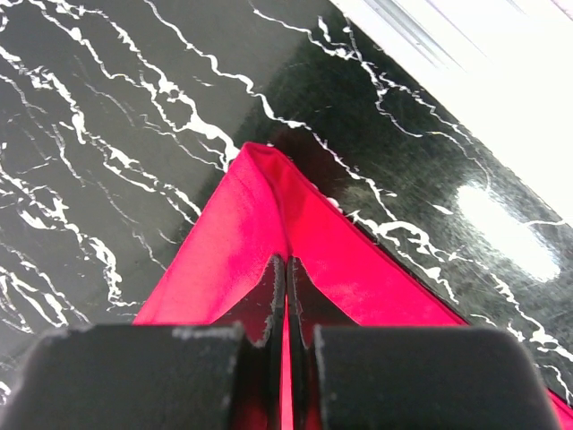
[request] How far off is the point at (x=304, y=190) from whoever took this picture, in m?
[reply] Approx. 0.207 meters.
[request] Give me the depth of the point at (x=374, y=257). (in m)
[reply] Approx. 0.209 meters.
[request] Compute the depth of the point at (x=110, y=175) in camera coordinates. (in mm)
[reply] Approx. 255 millimeters.
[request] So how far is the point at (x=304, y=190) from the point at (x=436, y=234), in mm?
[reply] Approx. 78 millimeters.
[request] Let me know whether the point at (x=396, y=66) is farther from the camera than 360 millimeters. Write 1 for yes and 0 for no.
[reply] 0
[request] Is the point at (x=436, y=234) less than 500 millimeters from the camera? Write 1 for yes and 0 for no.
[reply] 1
